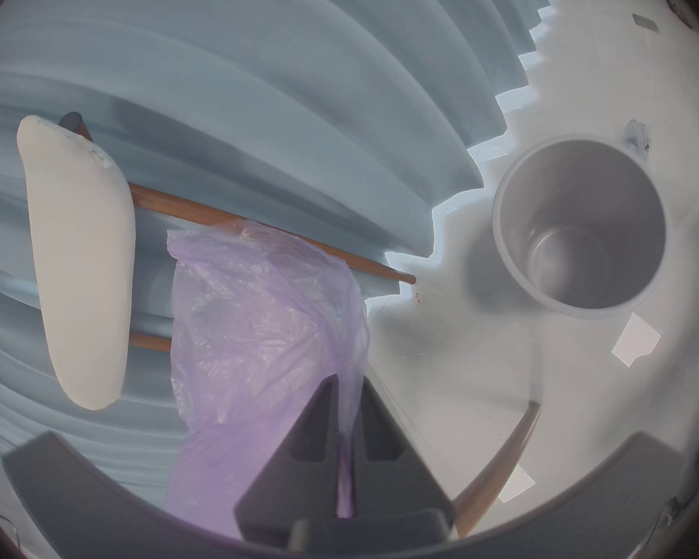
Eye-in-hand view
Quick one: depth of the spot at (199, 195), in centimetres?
25.1 cm.
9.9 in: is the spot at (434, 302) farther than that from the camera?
Yes.
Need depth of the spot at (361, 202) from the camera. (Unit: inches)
13.9 in.
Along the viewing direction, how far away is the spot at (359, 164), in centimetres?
35.7 cm.
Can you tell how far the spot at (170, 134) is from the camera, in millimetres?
189 mm.
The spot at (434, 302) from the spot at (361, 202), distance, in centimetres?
32.4 cm.
